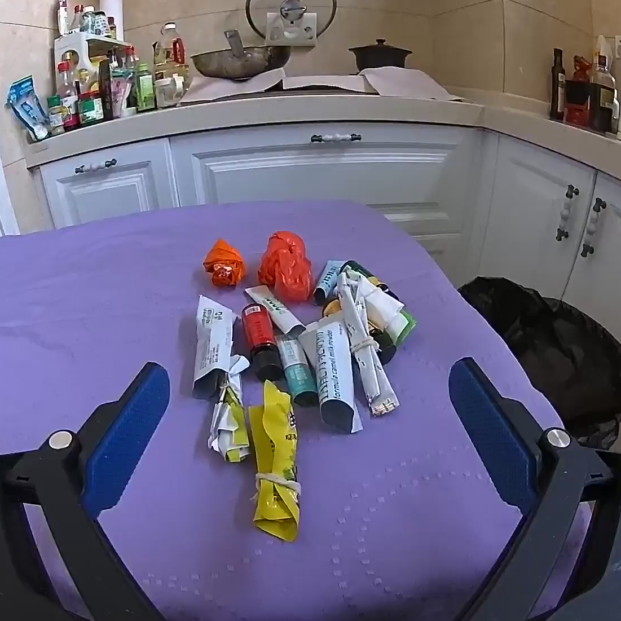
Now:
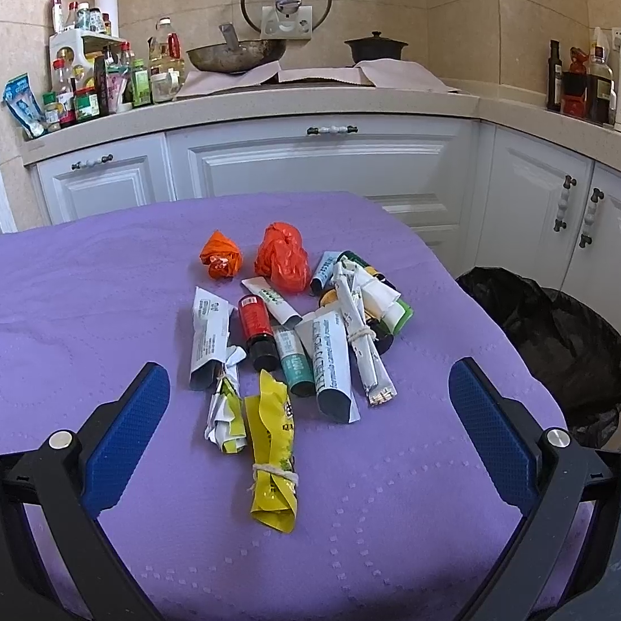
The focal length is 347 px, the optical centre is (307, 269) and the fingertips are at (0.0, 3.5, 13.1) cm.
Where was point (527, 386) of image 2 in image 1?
[527, 392]
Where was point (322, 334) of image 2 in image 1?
[326, 344]
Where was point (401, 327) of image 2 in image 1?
[404, 338]
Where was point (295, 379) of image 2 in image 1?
[298, 389]
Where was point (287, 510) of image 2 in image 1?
[290, 519]
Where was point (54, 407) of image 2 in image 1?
[55, 409]
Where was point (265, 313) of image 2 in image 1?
[269, 323]
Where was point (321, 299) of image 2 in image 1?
[324, 309]
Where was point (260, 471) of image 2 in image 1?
[263, 480]
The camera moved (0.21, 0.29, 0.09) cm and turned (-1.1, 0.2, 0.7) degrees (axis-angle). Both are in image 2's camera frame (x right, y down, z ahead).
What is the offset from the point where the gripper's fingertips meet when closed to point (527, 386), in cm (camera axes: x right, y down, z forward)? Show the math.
Match in image 1: (527, 392)
Lens distortion: too large to triangulate
Estimated depth ≈ 20.8 cm
Right of the camera ≈ 16.2 cm
Down from the camera ≈ 8.6 cm
From the fingertips = (right, down, depth) - fingertips = (16.2, 8.6, 20.8) - (0.0, 3.5, 13.1) = (16.2, 5.1, 7.7) cm
Is that point where the fingertips would close? no
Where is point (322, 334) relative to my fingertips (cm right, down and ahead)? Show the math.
Match in image 1: (326, 344)
Lens distortion: small
Corrected for the turn = (326, 344) rotated by (1.1, -0.2, -0.7) degrees = (326, 337)
Disparity in x = 326 - 322 = 4 px, too small to triangulate
Estimated depth ≈ 23.4 cm
Right of the camera = (x - centre x) * depth / focal length = (322 - 307) * 23.4 / 347 = 1.0 cm
Down from the camera = (y - centre y) * depth / focal length = (334 - 269) * 23.4 / 347 = 4.4 cm
From the fingertips = (right, down, depth) - fingertips = (1.0, 4.4, 23.4) - (0.0, 3.5, 13.1) = (1.0, 0.9, 10.3) cm
Is that point where the fingertips would close? no
